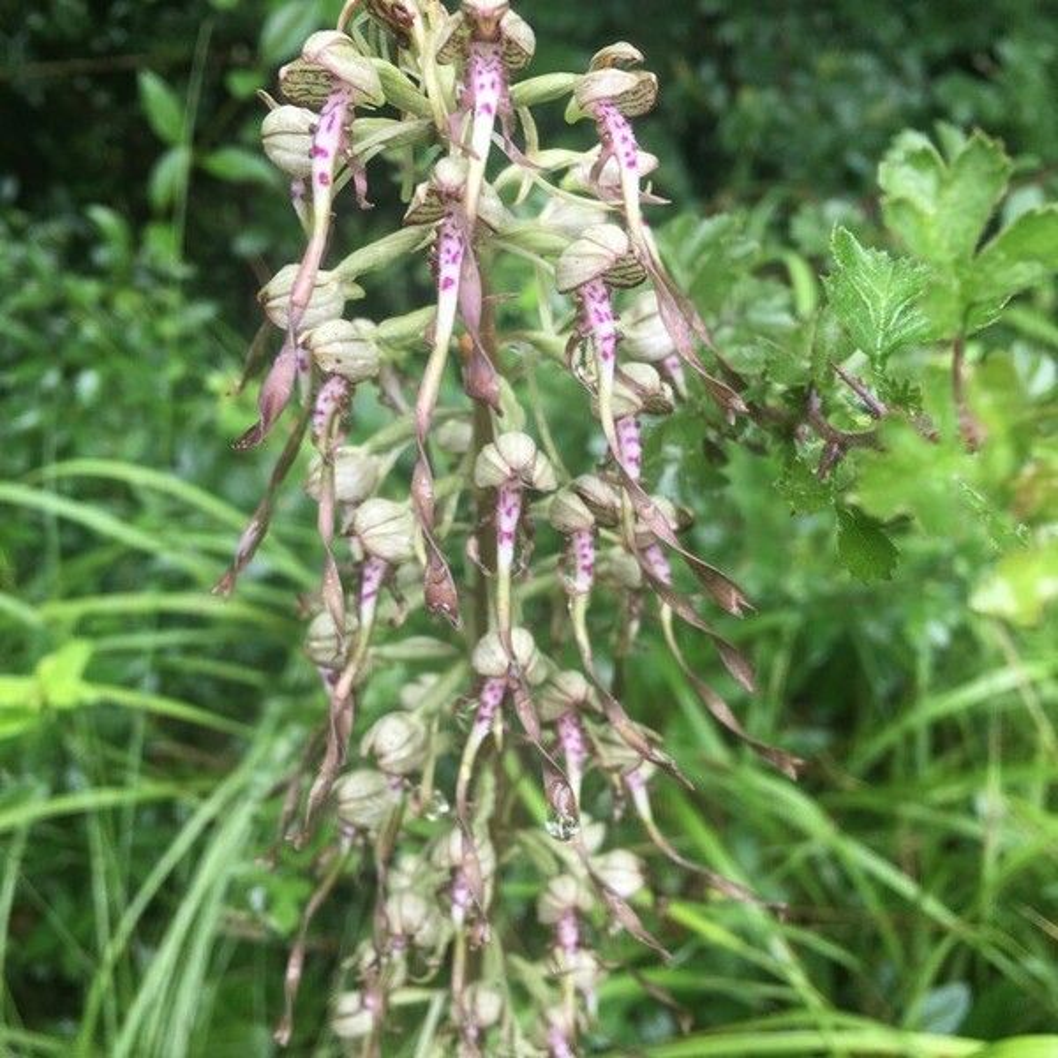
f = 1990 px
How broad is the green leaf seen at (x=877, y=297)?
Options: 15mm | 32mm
15mm
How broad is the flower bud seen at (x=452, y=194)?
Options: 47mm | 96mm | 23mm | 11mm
11mm
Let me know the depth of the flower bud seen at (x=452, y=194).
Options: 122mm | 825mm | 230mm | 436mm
230mm
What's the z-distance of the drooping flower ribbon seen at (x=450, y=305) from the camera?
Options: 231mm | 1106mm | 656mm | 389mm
231mm
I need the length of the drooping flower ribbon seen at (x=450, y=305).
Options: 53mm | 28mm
53mm
